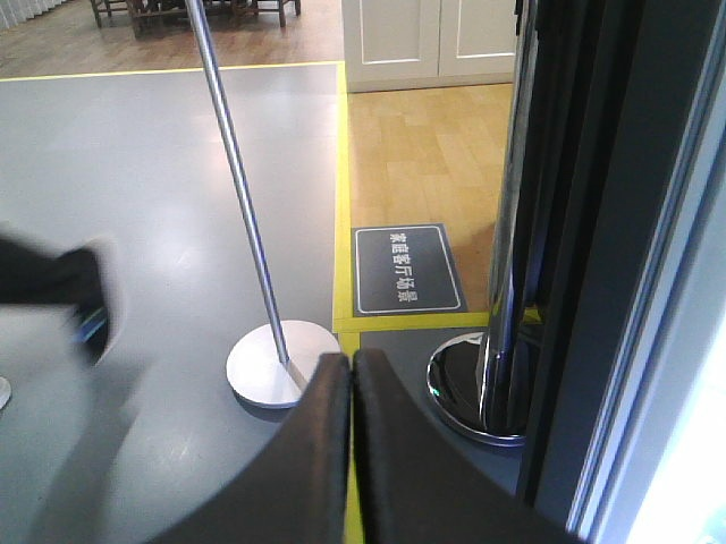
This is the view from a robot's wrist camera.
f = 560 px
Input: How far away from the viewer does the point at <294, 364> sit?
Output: Close to 1.289 m.
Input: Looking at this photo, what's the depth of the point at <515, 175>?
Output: It's roughly 0.951 m from the lens.
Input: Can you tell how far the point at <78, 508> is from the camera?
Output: About 1.072 m from the camera.
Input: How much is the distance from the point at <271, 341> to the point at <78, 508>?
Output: 0.504 m
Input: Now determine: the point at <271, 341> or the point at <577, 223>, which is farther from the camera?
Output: I'd go with the point at <271, 341>.
